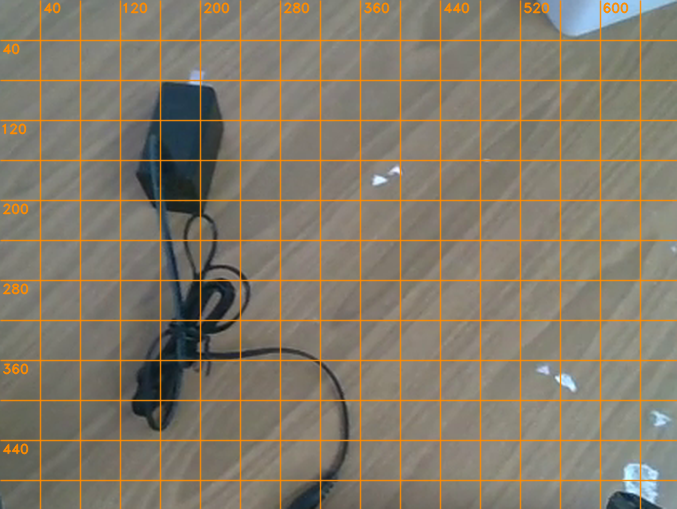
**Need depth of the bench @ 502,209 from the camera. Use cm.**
Looks like 30.4cm.

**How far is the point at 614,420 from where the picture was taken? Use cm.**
Around 26.5cm.

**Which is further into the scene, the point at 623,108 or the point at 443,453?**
The point at 623,108 is more distant.

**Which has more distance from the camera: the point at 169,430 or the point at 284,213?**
the point at 284,213

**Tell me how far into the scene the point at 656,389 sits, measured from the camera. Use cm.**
Estimated at 27.1cm.

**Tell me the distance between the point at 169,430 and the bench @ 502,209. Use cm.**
Roughly 18.2cm in a straight line.

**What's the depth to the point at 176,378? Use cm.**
Around 25.5cm.

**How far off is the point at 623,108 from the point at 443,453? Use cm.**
Straight line: 19.5cm.

